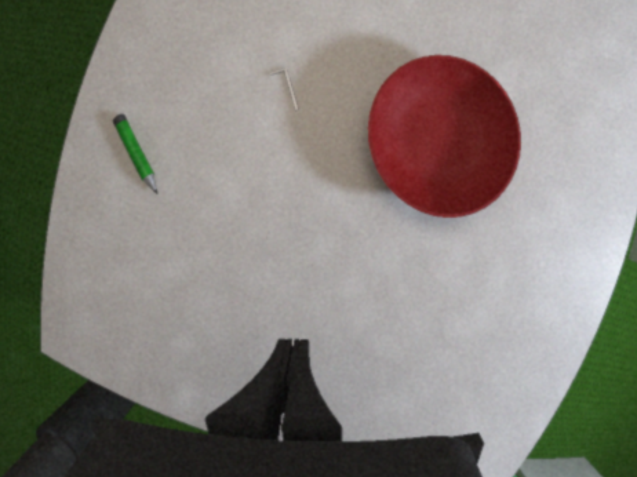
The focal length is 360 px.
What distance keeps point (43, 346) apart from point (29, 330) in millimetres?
1217

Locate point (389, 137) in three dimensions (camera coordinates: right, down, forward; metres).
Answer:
(0.061, -0.087, 0.295)

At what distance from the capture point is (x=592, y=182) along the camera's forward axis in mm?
309

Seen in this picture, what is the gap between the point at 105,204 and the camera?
0.316 metres

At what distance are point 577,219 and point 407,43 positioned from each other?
0.257 metres

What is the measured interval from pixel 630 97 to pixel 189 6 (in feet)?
1.676

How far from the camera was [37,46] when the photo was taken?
0.957 m

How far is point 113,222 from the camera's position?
0.319 metres

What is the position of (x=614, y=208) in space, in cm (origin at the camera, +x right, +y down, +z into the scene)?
(34.1, -3.0, 31.4)

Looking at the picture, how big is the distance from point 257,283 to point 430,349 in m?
0.184

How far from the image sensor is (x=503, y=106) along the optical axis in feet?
0.897

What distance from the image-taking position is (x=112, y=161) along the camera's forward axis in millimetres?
309

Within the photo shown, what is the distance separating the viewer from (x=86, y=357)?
345 mm

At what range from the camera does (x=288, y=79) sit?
29.4 centimetres
